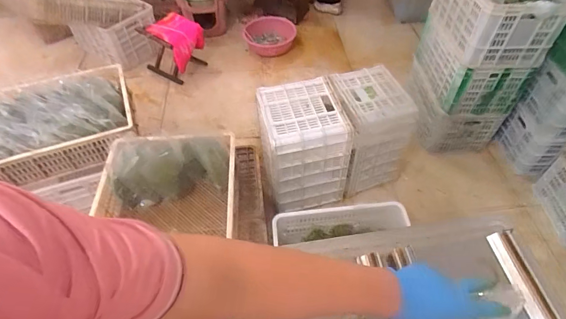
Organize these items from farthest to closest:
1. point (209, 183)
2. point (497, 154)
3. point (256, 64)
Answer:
point (256, 64), point (497, 154), point (209, 183)

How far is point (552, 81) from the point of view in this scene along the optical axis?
5.167 ft

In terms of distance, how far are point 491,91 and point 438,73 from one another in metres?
0.317

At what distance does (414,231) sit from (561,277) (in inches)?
52.28

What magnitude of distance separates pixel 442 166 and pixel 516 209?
424 millimetres

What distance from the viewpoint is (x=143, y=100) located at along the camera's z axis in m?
2.367

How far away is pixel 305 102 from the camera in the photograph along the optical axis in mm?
1475

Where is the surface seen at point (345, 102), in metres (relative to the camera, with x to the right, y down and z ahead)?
(0.273, -0.248, 1.468)

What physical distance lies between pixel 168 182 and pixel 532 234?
5.756ft

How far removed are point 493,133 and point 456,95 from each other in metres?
0.352

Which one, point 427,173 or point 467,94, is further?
point 427,173

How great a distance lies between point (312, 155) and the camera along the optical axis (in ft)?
4.509

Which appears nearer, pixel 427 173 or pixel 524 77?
pixel 524 77

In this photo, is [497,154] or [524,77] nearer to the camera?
[524,77]

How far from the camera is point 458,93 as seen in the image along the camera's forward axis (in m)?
1.607

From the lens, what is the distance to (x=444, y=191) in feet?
6.504

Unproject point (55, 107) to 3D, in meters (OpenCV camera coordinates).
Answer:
(-1.001, -0.235, 1.589)

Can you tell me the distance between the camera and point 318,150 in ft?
4.450

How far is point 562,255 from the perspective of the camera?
63.50 inches

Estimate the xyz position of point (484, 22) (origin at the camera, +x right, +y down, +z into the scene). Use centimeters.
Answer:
(81.5, -55.5, 132.9)

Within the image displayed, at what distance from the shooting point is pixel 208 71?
107.25 inches

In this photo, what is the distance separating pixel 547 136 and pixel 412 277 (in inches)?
62.90

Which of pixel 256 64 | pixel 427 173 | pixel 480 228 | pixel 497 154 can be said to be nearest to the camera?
pixel 480 228
